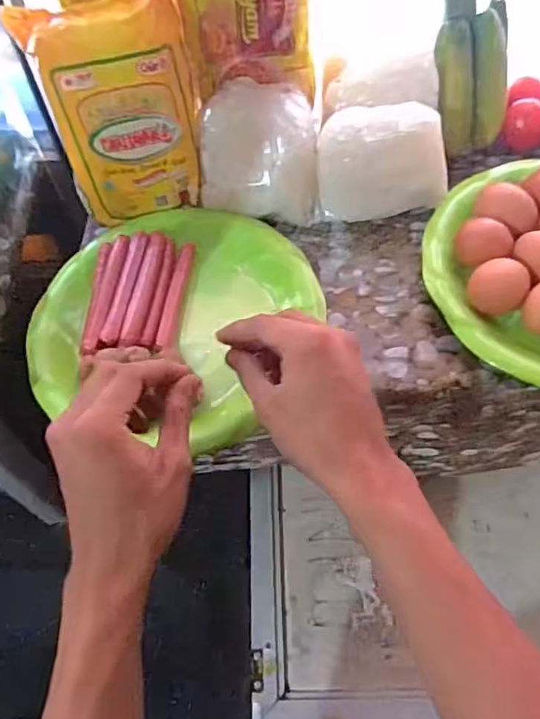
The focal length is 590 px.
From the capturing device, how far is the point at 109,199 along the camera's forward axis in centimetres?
54.9

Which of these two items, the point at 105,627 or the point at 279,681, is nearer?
the point at 105,627

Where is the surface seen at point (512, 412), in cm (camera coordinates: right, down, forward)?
(20.5, 4.5, 49.7)

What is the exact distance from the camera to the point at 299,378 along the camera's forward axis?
1.153 ft

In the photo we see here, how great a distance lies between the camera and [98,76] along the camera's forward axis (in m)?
0.465

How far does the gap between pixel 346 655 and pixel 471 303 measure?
13.92 inches

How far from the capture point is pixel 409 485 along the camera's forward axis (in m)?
0.345

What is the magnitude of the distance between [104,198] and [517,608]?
58.3 centimetres

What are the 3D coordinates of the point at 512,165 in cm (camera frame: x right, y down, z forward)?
(22.5, -18.0, 54.5)

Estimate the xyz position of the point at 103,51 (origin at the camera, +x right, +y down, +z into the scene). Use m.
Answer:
(-0.128, -0.238, 0.452)

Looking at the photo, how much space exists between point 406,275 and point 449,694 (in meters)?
0.326

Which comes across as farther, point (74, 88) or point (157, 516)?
point (74, 88)

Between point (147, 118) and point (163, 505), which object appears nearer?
point (163, 505)

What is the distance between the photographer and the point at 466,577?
1.056ft

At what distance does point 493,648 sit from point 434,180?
1.231ft

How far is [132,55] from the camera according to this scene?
1.498ft

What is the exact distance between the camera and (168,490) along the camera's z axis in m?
0.334

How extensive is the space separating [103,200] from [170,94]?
120 mm

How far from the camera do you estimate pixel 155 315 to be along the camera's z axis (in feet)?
1.646

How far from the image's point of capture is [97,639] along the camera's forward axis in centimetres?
31.0

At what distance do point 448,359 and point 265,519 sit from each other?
0.908 feet

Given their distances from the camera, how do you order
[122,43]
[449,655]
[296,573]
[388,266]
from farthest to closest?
[296,573] > [388,266] > [122,43] > [449,655]

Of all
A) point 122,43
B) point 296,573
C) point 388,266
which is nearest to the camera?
point 122,43
